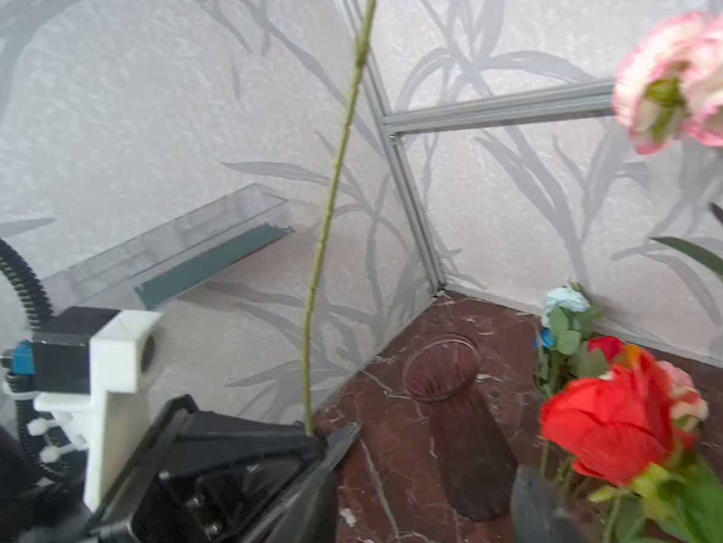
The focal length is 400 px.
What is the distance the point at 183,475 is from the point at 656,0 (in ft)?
1.975

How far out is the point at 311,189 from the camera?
2.723 feet

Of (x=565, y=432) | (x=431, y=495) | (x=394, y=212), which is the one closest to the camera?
(x=565, y=432)

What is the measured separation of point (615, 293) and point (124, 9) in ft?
2.845

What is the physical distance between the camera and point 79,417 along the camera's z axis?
0.223 metres

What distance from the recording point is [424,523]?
544mm

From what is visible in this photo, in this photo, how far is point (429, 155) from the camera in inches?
32.93

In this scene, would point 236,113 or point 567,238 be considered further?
point 236,113

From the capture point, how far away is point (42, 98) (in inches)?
23.89

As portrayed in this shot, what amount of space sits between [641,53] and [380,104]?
682mm

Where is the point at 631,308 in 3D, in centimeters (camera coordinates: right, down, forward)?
(45.9, 5.9, 63.0)

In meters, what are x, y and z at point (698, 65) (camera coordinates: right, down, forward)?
(0.155, -0.089, 0.162)

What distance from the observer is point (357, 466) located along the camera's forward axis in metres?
0.667

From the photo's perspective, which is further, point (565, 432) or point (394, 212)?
point (394, 212)

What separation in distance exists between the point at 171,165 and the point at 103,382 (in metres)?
0.562

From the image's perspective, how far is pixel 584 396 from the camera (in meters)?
0.212

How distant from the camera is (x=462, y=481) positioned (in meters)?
0.489

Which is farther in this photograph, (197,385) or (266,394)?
(266,394)

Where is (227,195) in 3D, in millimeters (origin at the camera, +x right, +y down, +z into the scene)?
(-228, -127, 752)

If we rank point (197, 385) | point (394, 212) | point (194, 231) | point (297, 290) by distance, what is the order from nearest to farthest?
point (194, 231), point (197, 385), point (297, 290), point (394, 212)

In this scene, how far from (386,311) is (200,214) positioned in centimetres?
45.6

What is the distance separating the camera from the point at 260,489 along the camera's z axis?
25.5cm

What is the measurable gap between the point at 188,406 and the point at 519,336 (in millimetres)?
612
